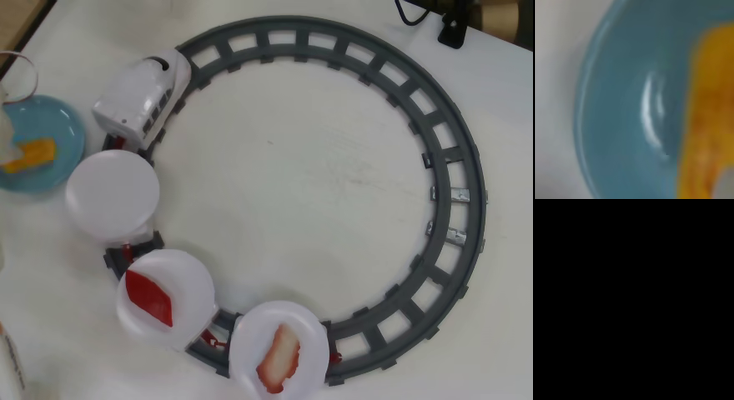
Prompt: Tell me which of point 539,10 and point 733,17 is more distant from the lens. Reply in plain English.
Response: Between point 539,10 and point 733,17, the object deeper in the scene is point 733,17.

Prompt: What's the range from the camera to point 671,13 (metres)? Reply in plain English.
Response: The distance between the lens and point 671,13 is 0.14 meters.

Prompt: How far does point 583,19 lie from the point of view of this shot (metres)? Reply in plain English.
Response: The estimated depth of point 583,19 from the camera is 0.13 meters.

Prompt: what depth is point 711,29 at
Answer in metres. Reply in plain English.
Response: The estimated depth of point 711,29 from the camera is 0.15 meters.

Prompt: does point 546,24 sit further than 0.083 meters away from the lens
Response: Yep

